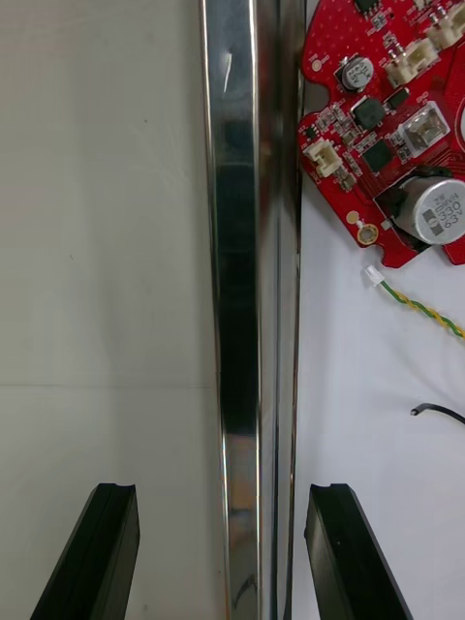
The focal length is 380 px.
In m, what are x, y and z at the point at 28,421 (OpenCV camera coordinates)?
(-0.078, 0.045, 0.152)

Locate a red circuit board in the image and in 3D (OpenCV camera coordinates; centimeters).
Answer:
(387, 126), at (4.1, -4.7, 9.7)

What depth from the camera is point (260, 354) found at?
97mm

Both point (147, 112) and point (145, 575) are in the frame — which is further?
point (145, 575)

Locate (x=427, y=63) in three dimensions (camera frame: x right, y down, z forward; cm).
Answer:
(4.8, -5.8, 8.8)

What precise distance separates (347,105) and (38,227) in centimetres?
10.0

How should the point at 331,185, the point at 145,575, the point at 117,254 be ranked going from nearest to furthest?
the point at 331,185 < the point at 117,254 < the point at 145,575

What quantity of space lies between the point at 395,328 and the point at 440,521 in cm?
8.4

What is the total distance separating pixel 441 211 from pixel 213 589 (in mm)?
182

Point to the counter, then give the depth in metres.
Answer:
(97, 242), 0.125 metres

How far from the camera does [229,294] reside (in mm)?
88

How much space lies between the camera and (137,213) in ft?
0.397

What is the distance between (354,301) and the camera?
0.121 metres

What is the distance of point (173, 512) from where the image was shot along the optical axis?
0.161 m

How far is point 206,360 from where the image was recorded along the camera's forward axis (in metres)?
0.135

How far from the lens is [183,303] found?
12.9 cm

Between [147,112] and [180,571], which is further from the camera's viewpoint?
[180,571]

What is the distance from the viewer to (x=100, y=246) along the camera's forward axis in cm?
12.6

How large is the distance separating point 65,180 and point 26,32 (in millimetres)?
40

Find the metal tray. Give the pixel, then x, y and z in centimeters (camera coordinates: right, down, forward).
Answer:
(237, 291), at (0.3, -0.4, 8.8)
